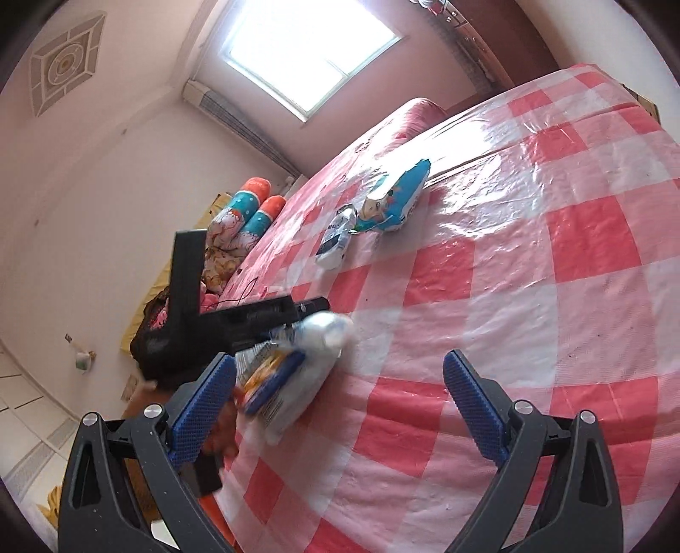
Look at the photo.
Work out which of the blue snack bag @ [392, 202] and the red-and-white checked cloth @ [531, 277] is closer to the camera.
The red-and-white checked cloth
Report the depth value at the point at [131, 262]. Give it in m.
1.805 meters
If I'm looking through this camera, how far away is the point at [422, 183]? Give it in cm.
25.5 centimeters
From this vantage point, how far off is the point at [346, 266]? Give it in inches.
11.8 inches
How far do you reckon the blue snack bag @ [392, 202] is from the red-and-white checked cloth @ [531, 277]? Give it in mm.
152 millimeters
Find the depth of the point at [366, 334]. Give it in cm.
20.6 centimeters
